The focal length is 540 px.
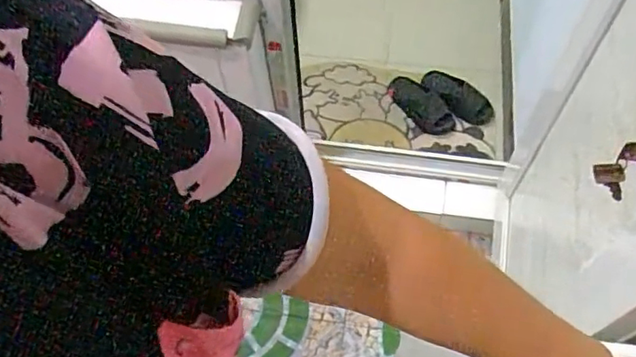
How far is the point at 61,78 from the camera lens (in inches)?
7.69

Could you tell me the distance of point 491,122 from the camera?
1.58 meters

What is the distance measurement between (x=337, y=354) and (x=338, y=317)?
0.286 feet

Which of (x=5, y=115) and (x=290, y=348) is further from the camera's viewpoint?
(x=290, y=348)

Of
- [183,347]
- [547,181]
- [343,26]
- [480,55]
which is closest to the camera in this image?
[183,347]

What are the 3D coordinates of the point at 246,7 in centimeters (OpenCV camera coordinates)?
(-13.2, -31.6, 100.4)

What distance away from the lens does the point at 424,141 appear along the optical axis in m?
1.65

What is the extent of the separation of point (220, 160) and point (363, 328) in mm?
1136

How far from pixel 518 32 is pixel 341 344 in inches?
36.86

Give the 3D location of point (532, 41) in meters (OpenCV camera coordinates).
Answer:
(0.566, -0.361, 1.435)

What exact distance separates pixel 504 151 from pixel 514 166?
0.19 m

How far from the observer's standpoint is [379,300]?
0.34m

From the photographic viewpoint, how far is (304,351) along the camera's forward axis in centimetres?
131.7

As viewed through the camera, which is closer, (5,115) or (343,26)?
(5,115)

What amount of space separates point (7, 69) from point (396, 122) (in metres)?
1.54

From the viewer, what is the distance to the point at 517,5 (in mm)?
1425

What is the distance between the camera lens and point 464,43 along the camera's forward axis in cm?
162.7

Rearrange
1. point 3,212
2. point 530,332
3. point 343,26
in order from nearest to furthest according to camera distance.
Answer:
point 3,212 → point 530,332 → point 343,26

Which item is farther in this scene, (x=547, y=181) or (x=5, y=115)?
(x=547, y=181)

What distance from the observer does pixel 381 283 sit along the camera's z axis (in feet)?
1.11

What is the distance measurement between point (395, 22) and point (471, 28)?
240mm

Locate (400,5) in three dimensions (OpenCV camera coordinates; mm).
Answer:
(258, -537, 1689)

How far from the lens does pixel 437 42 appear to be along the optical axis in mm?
1674
